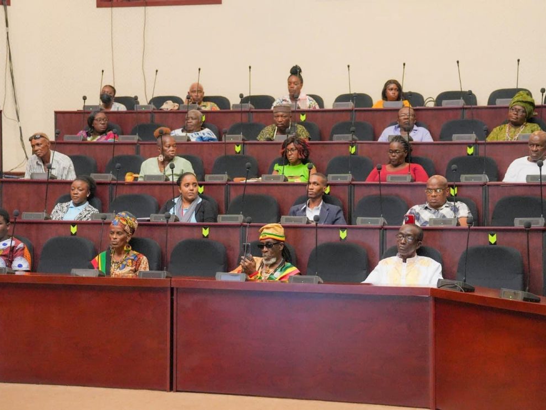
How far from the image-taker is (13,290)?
4.16 metres

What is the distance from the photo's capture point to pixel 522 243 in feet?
15.5

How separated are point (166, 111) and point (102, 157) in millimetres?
1246

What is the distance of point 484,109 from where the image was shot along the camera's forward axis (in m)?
7.57

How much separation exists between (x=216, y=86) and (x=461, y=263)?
5693 mm

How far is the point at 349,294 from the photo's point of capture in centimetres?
383

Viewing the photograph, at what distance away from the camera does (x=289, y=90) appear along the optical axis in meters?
8.16

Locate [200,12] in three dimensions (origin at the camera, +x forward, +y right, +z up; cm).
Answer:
(986, -90, 236)

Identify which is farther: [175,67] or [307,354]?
[175,67]

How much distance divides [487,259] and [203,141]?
3322 millimetres

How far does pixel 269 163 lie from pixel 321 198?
137 centimetres

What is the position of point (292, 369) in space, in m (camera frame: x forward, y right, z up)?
(3.88, 0.09, -0.79)

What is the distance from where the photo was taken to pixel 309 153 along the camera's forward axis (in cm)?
644

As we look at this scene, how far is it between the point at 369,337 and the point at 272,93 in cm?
619

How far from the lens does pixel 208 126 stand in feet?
26.1

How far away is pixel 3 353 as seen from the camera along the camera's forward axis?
414cm

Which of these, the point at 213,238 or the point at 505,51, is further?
the point at 505,51

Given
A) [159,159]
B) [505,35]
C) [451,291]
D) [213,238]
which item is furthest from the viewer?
[505,35]

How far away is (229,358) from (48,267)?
5.52 ft

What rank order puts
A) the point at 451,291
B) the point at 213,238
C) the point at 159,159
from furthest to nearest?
the point at 159,159 > the point at 213,238 > the point at 451,291

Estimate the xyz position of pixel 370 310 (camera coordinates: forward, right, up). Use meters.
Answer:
(3.81, 0.46, -0.50)

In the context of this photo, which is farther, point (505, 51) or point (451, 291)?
point (505, 51)

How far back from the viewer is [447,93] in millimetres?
8795
